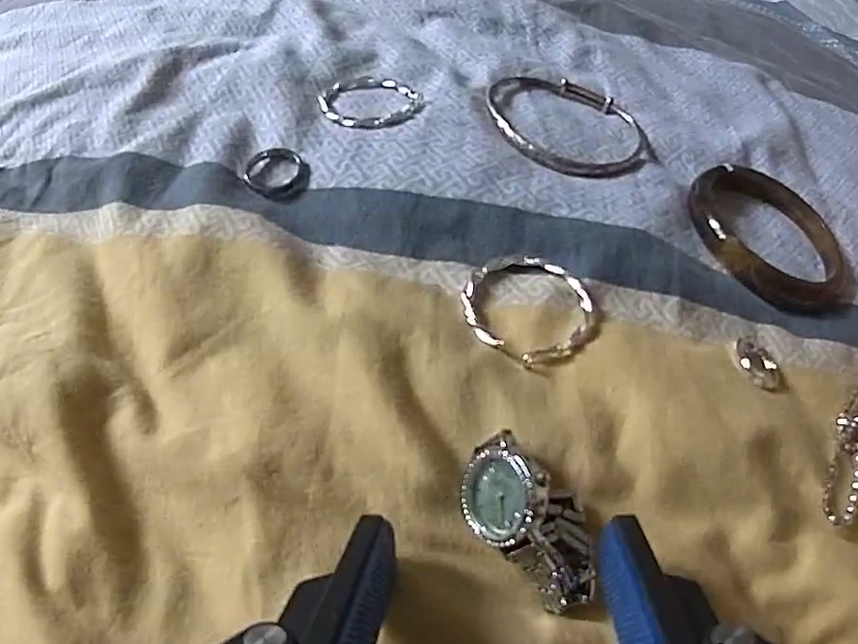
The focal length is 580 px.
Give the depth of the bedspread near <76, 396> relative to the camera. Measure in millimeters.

~124 mm.

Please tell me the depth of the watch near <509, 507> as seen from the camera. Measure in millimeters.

~130 mm.

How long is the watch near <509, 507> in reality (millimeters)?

~43 mm.

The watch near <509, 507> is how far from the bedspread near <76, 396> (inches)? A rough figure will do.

~5 in.

